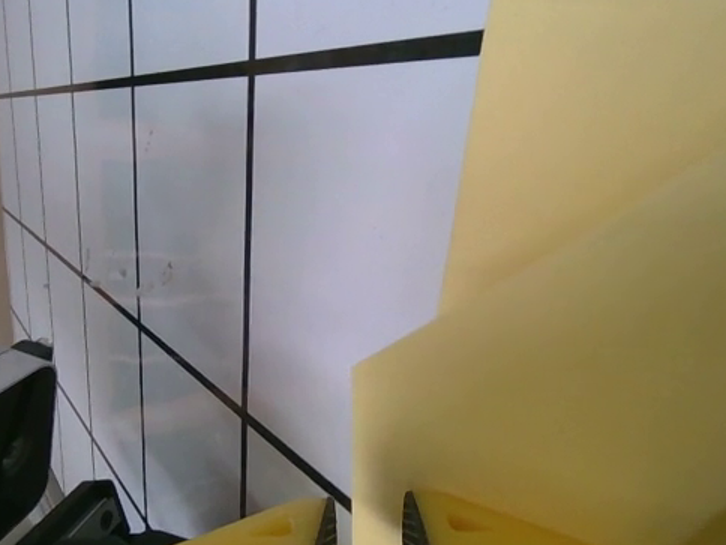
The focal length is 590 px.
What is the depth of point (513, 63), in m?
0.085
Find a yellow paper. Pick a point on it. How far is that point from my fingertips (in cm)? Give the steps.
Where the fingertips would meet: pixel (371, 525), depth: about 9.3 cm
Yellow paper: pixel (617, 391), depth: about 6.8 cm
Ahead = object depth - fingertip depth = 6.8 - 9.3 = -2.5 cm
Right of the fingertips: about 2.8 cm
Down from the fingertips: about -2.5 cm
Distance = sqrt(ahead^2 + right^2 + down^2) = sqrt((-2.5)^2 + 2.8^2 + (-2.5)^2) = 4.5 cm
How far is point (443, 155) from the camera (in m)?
0.105
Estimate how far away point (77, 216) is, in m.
0.327
